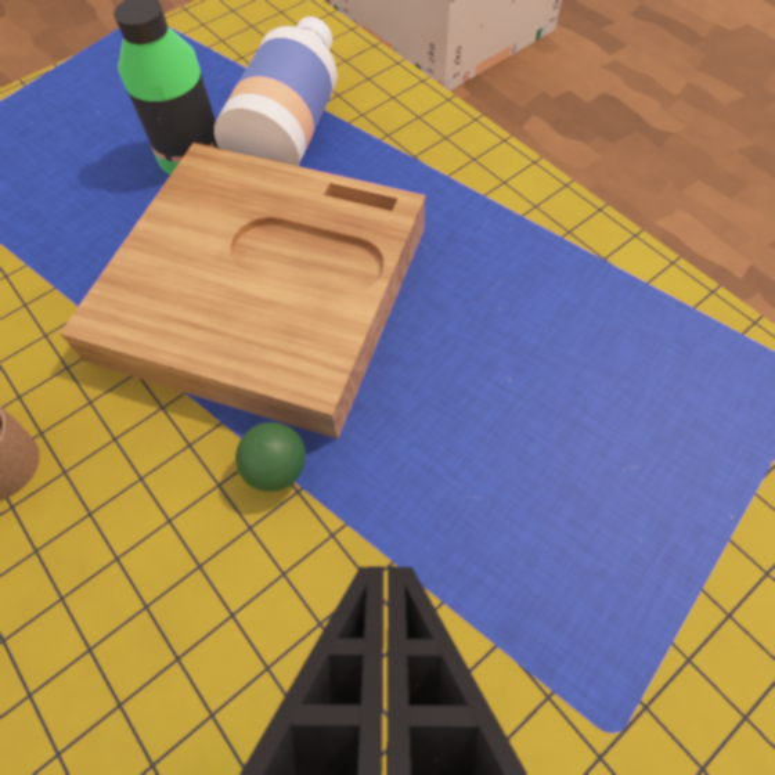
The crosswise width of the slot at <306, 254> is 2in.
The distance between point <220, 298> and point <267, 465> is 5in.
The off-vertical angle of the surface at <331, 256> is 90 deg.
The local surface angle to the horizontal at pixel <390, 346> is 0 deg.
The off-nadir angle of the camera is 29 deg.
